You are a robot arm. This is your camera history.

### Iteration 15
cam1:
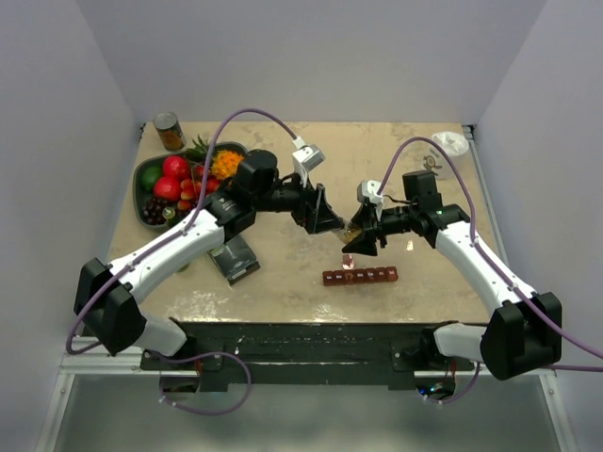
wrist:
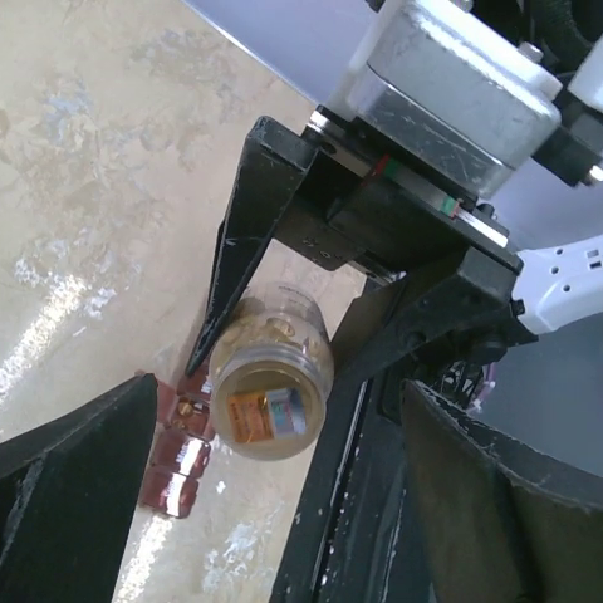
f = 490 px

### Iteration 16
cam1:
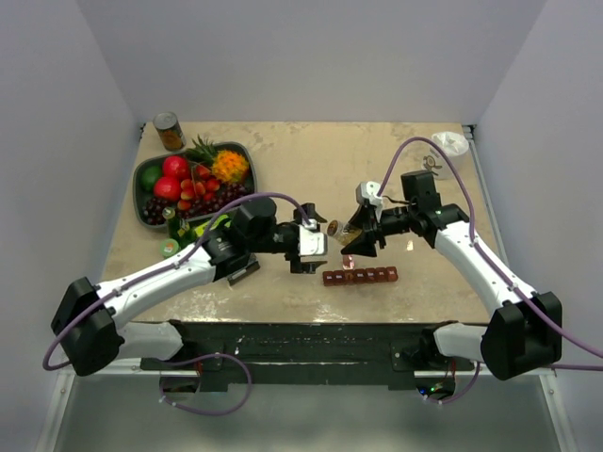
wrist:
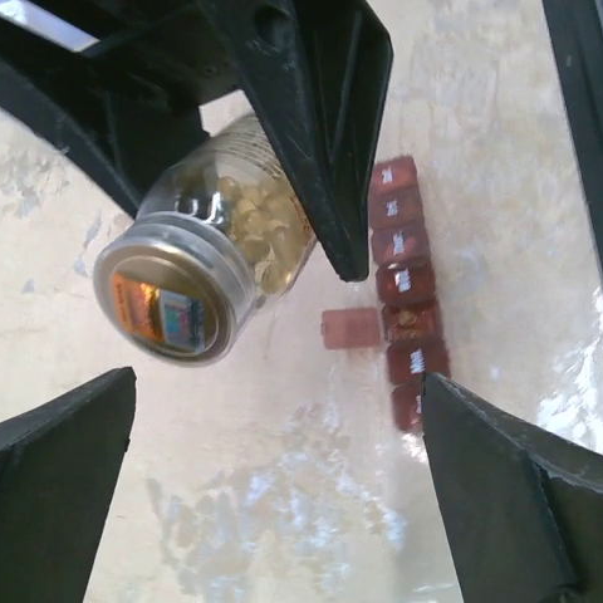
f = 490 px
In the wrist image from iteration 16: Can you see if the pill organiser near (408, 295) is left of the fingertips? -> no
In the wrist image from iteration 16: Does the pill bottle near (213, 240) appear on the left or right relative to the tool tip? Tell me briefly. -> The pill bottle near (213, 240)? left.
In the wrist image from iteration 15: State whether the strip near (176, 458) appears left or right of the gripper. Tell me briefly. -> left
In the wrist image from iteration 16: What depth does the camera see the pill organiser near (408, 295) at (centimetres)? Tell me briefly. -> 32.9 cm or so.
